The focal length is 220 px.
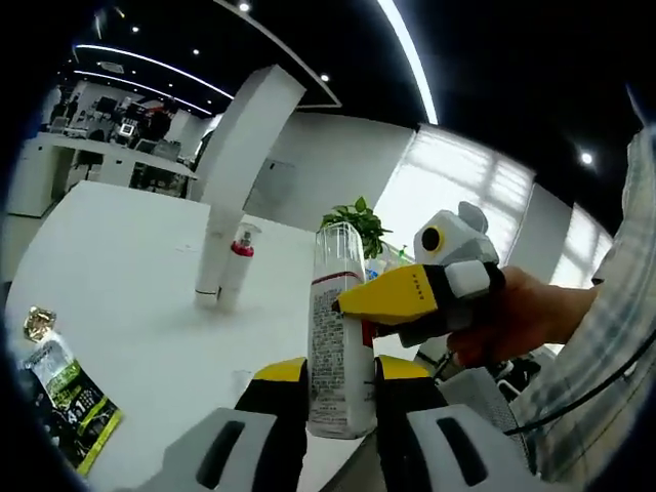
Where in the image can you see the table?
(133, 277)

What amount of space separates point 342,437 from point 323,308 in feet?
0.212

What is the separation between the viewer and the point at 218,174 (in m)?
2.252

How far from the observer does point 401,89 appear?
208.9cm

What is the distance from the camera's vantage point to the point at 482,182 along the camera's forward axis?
2.055 meters

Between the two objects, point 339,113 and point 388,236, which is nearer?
point 388,236

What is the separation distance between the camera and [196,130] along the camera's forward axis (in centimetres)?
409.3

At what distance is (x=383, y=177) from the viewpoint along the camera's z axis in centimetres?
259.9

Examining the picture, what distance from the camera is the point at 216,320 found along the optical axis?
0.321 metres

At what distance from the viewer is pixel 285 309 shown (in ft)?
1.567

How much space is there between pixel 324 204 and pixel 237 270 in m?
2.709

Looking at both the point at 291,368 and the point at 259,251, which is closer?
the point at 291,368

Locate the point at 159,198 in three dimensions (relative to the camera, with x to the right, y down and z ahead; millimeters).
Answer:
(-796, -271, 692)

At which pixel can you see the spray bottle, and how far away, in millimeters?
(338, 338), 94 millimeters

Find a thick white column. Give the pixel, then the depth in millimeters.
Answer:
[246,133], 2218 millimeters

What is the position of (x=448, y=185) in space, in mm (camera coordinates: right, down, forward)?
(1329, -892, 2254)

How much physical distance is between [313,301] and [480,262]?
4.16 inches

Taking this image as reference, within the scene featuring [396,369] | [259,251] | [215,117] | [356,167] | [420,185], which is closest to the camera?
[396,369]

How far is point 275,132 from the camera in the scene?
98.67 inches

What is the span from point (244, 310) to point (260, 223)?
892 mm
